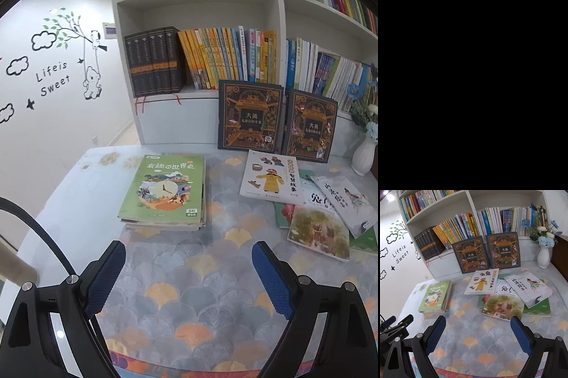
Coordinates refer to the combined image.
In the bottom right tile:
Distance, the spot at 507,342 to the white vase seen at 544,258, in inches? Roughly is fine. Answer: Approx. 21 inches
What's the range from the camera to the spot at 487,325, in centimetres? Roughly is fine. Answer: Approx. 32 centimetres
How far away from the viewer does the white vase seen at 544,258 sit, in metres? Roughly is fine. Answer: Approx. 0.42 metres
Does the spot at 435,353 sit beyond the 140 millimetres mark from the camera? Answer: Yes
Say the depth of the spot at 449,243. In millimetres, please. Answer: Approx. 596 millimetres
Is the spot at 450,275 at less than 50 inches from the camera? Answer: Yes
